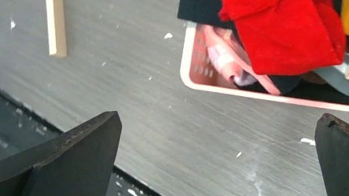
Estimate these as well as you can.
Given the pink basket at pixel column 348, row 110 and the red socks at pixel column 280, row 3, the closer one to the gripper is the red socks.
